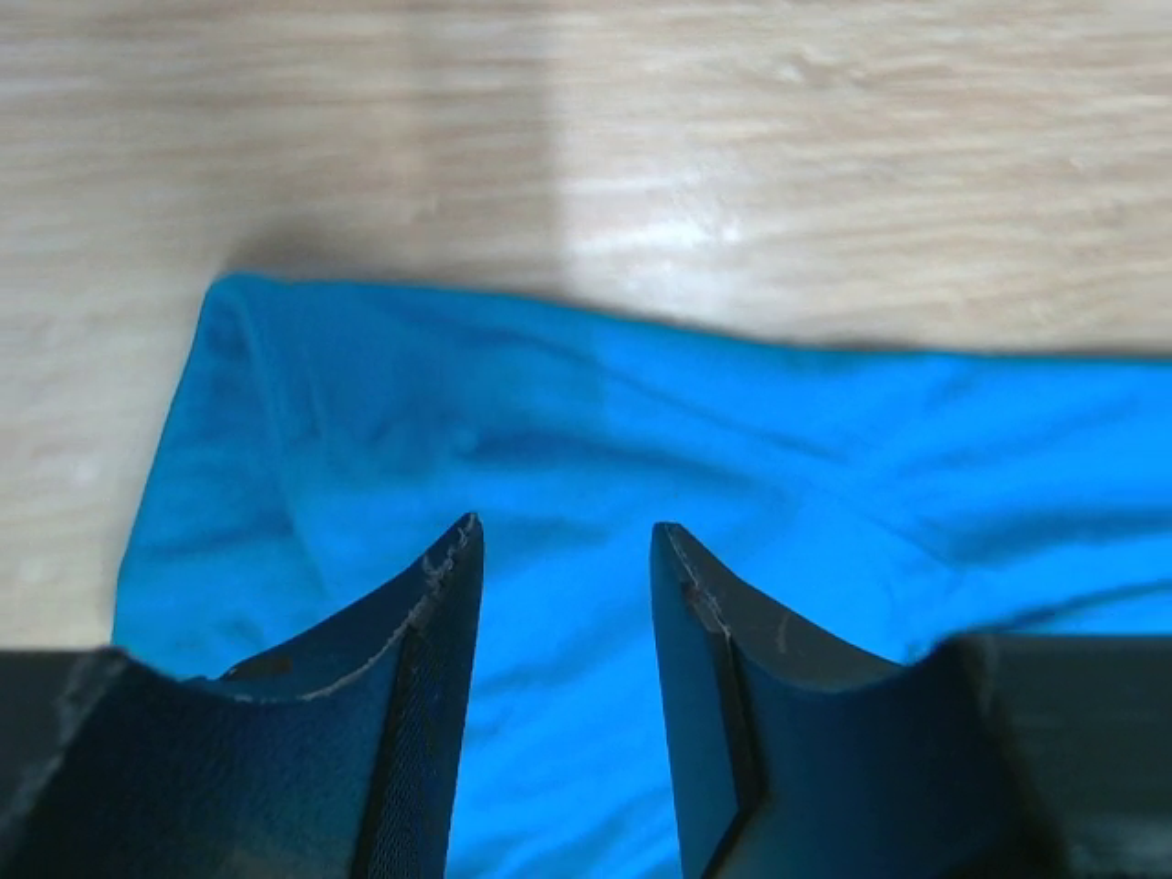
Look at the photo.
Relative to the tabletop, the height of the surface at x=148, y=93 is 0.0 cm.
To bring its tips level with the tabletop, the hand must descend 4.5 cm.
